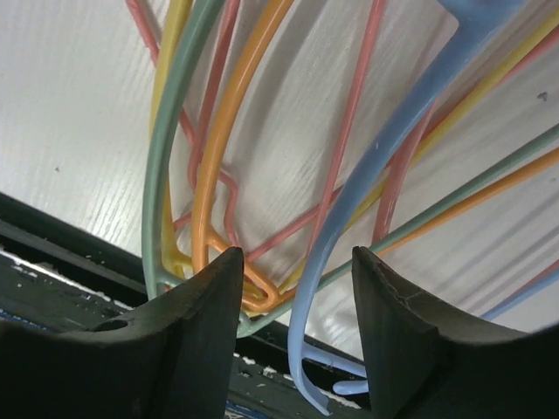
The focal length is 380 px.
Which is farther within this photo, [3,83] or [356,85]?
[3,83]

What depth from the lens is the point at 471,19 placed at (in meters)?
0.099

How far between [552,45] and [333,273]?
142 mm

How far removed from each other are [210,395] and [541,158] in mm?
164

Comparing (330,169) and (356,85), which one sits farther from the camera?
(330,169)

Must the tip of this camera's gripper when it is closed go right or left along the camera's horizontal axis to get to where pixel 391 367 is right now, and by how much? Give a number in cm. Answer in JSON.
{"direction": "right", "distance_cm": 1.8}

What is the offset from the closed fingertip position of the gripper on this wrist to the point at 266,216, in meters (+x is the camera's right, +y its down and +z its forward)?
(-0.013, -0.014, 0.047)

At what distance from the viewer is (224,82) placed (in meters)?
0.160

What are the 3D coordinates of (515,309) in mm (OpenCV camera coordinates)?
(139, 59, 212)

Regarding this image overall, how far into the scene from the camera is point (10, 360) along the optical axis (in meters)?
0.036

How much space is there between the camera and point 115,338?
0.062m

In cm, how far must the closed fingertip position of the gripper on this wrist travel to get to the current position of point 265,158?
5.2

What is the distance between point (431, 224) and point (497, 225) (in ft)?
0.111

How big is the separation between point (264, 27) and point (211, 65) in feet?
0.093

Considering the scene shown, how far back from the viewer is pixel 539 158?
0.160 m

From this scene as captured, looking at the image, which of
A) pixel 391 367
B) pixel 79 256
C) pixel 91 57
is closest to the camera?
pixel 391 367

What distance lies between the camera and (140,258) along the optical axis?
0.229m

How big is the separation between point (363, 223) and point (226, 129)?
84mm

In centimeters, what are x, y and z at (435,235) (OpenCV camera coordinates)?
(8.1, 1.3, 19.1)

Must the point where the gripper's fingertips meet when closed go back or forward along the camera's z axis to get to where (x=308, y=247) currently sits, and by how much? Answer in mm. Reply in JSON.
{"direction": "forward", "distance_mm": 52}

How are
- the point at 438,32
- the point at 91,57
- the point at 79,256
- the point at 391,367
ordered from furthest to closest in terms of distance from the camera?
the point at 79,256, the point at 91,57, the point at 438,32, the point at 391,367

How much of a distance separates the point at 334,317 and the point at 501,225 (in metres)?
0.109

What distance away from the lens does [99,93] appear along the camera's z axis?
0.172m

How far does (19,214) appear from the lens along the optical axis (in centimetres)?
22.5

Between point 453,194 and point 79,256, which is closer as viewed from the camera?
point 453,194

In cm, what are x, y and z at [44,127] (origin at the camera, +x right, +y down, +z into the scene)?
(-11.1, -3.9, 18.5)

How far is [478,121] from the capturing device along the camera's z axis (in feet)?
0.513
